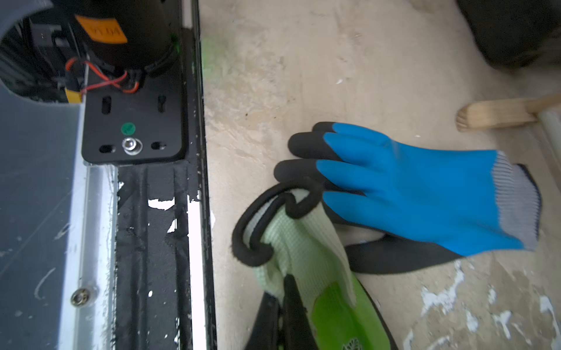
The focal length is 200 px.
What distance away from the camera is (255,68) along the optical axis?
0.661 ft

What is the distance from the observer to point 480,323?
0.584 ft

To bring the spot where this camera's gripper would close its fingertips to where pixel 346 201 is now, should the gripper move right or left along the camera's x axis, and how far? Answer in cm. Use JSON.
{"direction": "right", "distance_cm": 4.5}

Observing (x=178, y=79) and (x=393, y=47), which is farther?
(x=393, y=47)

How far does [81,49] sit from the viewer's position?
0.501 ft

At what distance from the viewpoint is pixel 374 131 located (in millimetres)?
179

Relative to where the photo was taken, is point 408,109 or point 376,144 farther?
point 408,109

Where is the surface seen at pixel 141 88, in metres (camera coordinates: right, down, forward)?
(-0.114, -0.067, 0.163)

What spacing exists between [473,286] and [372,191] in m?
0.148

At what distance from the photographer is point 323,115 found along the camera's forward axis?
0.664 ft

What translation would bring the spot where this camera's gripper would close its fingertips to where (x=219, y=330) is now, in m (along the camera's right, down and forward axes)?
(-0.044, 0.055, 0.046)

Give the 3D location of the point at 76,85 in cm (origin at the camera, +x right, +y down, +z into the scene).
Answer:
(-15.9, -6.5, 15.4)

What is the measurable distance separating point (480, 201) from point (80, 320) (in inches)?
11.87

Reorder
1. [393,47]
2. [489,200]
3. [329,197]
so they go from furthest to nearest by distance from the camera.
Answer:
1. [393,47]
2. [489,200]
3. [329,197]

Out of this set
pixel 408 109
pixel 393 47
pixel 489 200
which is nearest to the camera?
pixel 489 200

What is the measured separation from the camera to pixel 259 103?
0.192 meters

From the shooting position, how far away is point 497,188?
165 mm

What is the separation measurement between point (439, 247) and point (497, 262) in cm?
11.1

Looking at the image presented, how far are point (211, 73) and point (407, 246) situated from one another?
220 millimetres

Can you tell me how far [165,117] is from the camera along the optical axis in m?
0.161

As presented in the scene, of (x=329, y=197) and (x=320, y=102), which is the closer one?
(x=329, y=197)

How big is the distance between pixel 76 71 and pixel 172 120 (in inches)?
3.13

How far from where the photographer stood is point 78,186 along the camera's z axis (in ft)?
0.471

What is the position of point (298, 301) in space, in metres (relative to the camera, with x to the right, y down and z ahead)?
(0.007, 0.045, 0.075)

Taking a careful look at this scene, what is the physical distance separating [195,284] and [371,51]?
0.290 metres

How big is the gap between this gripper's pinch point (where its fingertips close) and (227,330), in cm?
8.2

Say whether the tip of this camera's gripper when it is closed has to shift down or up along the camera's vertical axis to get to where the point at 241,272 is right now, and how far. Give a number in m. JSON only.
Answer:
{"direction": "down", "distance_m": 0.021}
